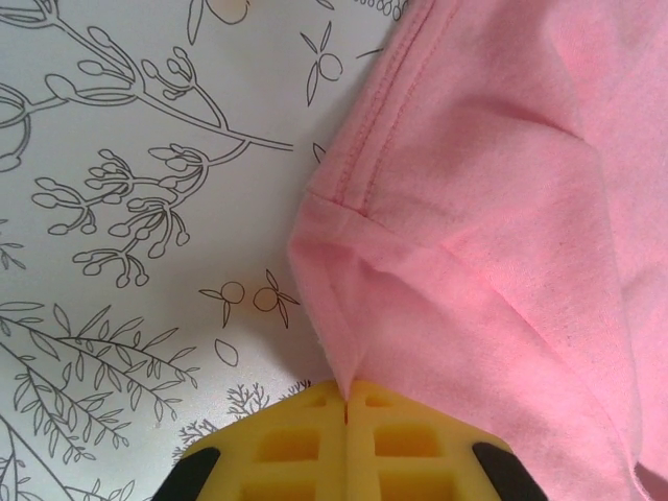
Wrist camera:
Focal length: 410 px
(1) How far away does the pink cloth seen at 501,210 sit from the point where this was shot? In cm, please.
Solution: Approximately 12.3 cm.
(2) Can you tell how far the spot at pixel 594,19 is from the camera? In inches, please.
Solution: It's roughly 5.1 in from the lens.
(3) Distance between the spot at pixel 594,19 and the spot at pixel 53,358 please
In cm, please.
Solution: I'd say 18.2 cm.
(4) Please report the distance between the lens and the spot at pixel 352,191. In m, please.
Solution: 0.109 m, roughly.
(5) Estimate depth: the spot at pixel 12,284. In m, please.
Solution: It's 0.087 m away.
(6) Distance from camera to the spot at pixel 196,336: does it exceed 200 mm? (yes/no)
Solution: no
